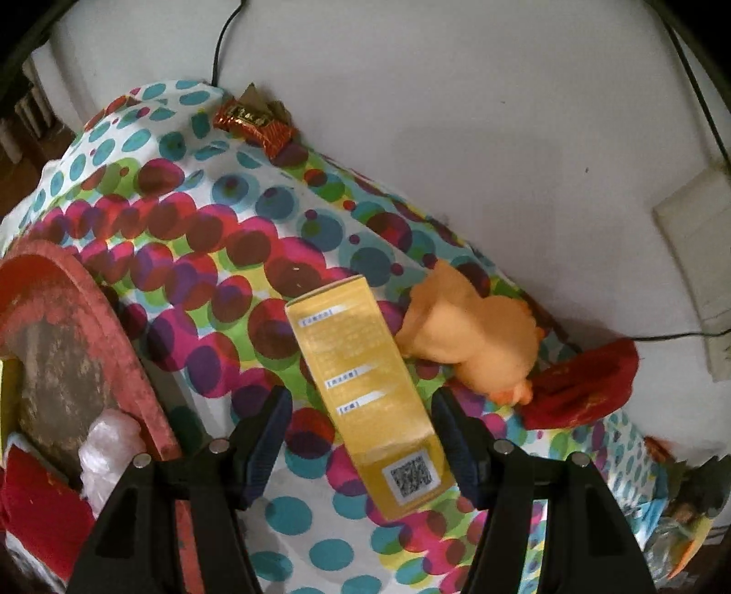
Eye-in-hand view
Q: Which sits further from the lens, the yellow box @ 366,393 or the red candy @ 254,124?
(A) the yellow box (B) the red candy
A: B
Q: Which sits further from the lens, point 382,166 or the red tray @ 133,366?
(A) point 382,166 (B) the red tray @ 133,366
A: A
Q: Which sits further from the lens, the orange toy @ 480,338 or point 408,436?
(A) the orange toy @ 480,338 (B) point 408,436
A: A
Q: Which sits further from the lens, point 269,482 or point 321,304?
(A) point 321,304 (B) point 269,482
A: B
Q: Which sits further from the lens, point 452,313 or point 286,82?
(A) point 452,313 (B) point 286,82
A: B
